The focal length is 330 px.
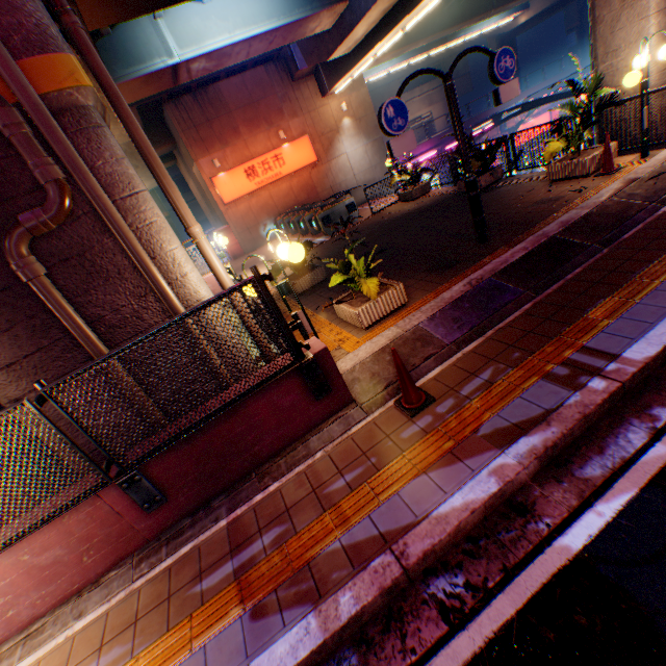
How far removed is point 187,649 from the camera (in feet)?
9.29

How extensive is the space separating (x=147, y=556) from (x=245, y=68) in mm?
24709

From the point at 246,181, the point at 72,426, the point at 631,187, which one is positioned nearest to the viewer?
the point at 72,426

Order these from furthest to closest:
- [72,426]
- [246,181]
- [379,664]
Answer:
[246,181] → [72,426] → [379,664]

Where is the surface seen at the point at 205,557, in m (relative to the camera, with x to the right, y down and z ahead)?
(-1.36, 2.40, 3.56)

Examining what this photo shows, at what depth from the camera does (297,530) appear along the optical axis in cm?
339

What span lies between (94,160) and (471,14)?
118 ft

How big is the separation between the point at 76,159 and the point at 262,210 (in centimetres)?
1851

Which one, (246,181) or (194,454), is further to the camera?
(246,181)

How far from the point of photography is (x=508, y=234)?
707cm

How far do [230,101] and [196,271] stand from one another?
19.0m

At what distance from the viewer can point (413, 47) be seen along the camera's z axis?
2669 cm

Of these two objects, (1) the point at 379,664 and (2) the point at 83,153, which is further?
(2) the point at 83,153

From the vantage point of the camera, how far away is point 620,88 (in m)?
8.25

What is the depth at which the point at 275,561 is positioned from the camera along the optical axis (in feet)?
10.4

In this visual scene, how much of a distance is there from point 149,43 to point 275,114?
9.91 metres

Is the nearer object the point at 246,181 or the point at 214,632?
the point at 214,632

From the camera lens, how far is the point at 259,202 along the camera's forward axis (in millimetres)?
21016

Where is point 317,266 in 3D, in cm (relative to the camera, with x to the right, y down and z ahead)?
(-43, -189, 954)

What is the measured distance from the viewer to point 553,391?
354cm

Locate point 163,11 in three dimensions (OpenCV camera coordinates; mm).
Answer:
(-5645, -10718, 11117)

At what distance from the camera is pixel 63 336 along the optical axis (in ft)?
14.4

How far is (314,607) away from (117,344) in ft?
13.2
